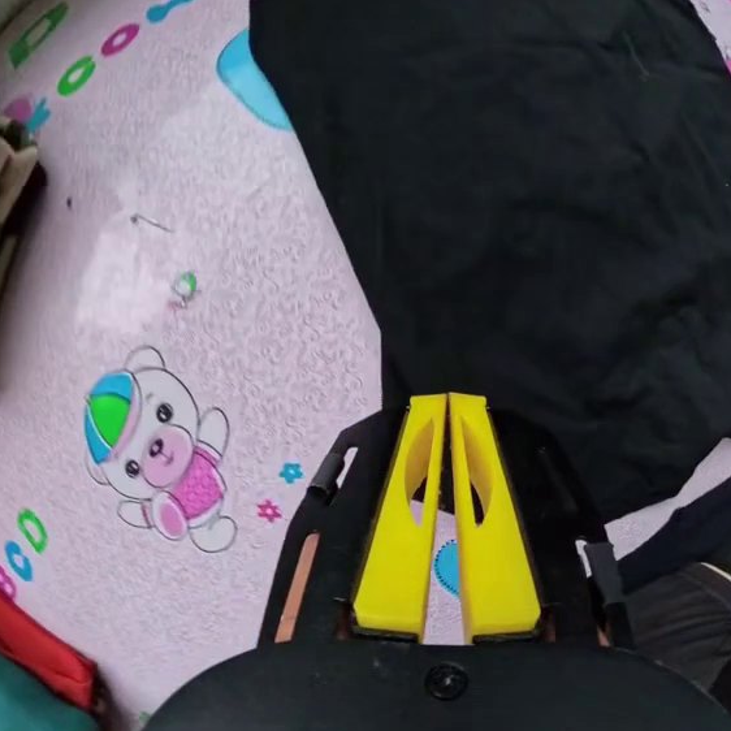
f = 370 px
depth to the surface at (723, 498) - 21.6 cm
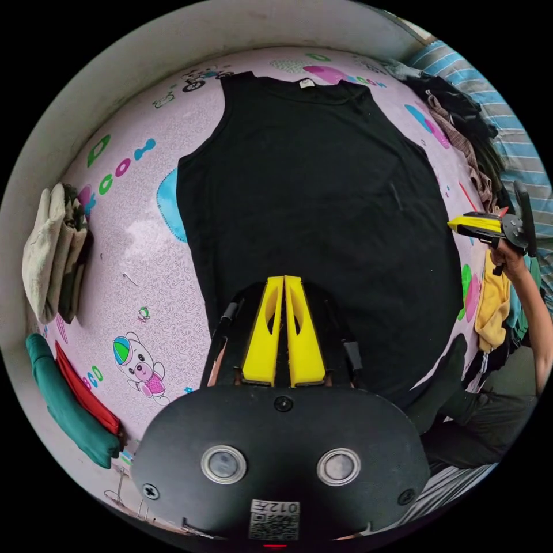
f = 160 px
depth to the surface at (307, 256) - 19.5 cm
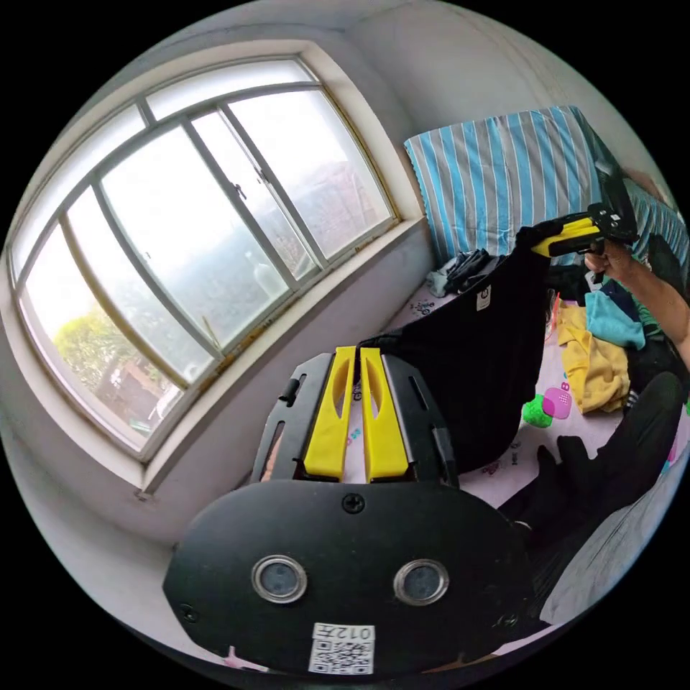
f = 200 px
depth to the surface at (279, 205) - 84.9 cm
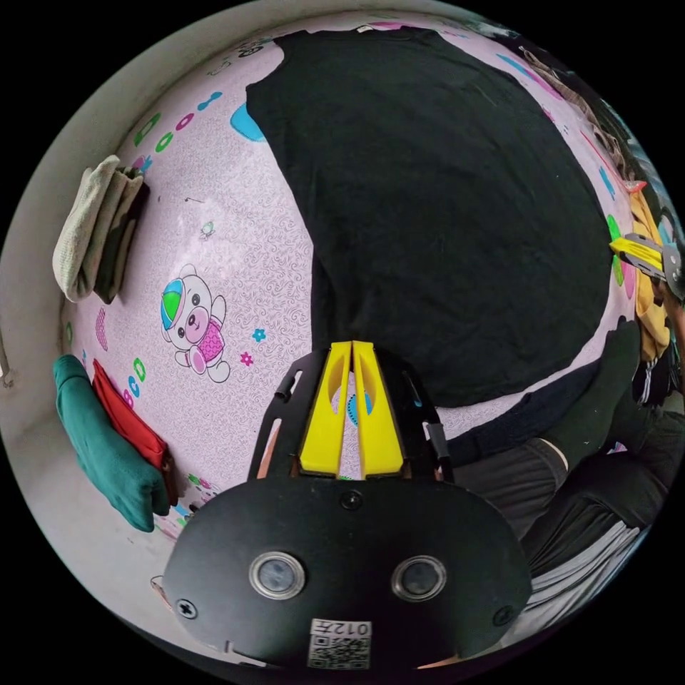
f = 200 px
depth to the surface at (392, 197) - 15.0 cm
